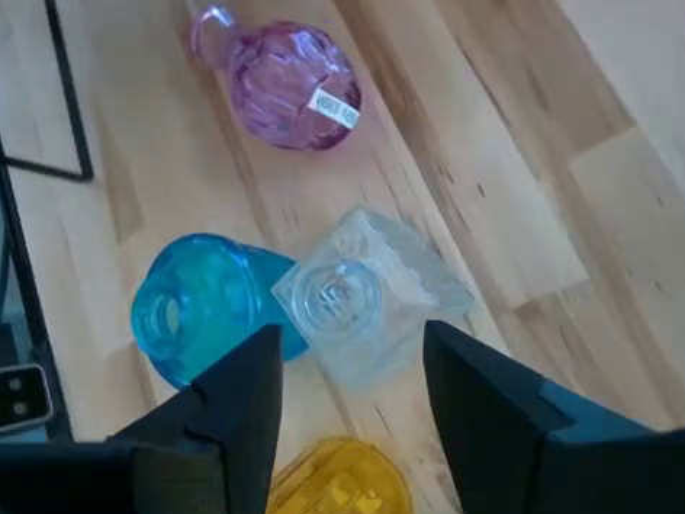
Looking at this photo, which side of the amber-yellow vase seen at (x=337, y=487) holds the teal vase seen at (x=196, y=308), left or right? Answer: left
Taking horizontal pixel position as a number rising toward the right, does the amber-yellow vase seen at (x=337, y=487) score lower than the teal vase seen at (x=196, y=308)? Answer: no
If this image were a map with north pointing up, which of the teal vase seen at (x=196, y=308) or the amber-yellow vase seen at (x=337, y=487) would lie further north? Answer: the teal vase
